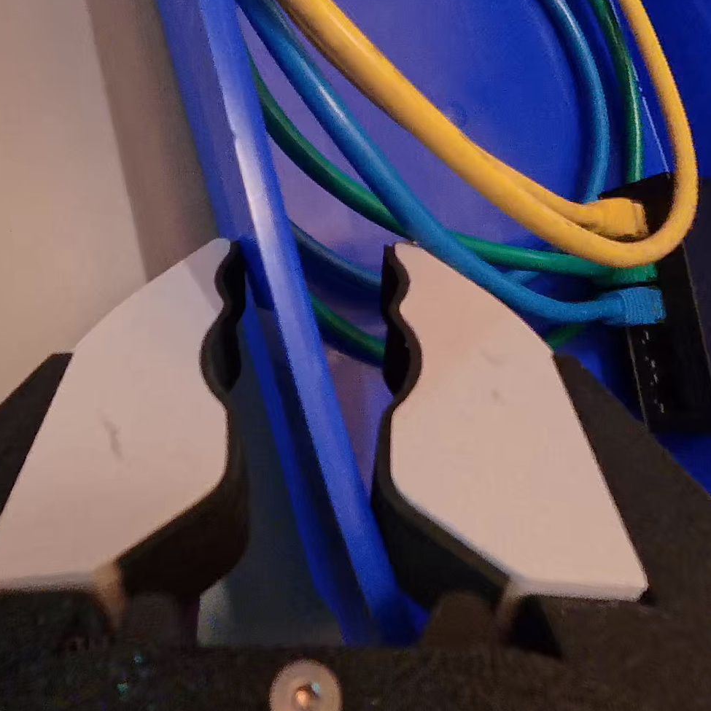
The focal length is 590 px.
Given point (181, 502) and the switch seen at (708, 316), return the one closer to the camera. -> Point (181, 502) is in front.
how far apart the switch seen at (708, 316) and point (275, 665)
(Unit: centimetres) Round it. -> I get 19 cm.
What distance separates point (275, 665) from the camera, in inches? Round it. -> Close to 2 in.
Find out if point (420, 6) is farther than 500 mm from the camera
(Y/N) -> N
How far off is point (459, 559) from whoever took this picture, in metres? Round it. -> Looks like 0.07 m.
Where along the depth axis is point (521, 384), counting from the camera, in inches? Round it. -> Roughly 4 in from the viewpoint.
